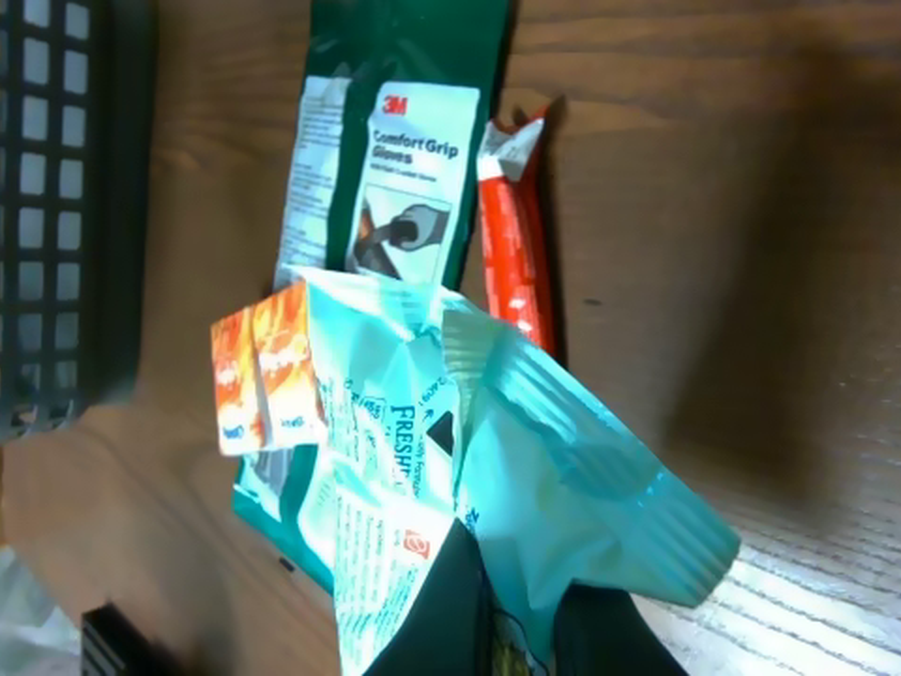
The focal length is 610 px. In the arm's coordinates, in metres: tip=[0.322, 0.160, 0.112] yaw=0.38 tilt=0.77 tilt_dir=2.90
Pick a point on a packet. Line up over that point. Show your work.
Packet: at (500, 451)
Spot straight below the gripper: (755, 445)
Gap right in the picture ~ 0.004 m
Gap up in the picture ~ 0.019 m
Picture right, in the arm's axes = (cos(yaw), sin(yaw)) = (cos(0.38), sin(0.38)) = (0.929, 0.371)
Picture up, in the arm's axes = (-sin(yaw), cos(yaw)) = (-0.371, 0.929)
Move = gap right * picture right + gap up * picture up = 0.004 * (0.929, 0.371) + 0.019 * (-0.371, 0.929) = (-0.003, 0.019) m
Goal = tip + move = (0.322, 0.160) + (-0.003, 0.019) = (0.319, 0.179) m
Length of the move = sqrt((-0.003)**2 + 0.019**2) = 0.019 m
Lined up before moving (within 0.02 m)? 0.019 < 0.02, so yes
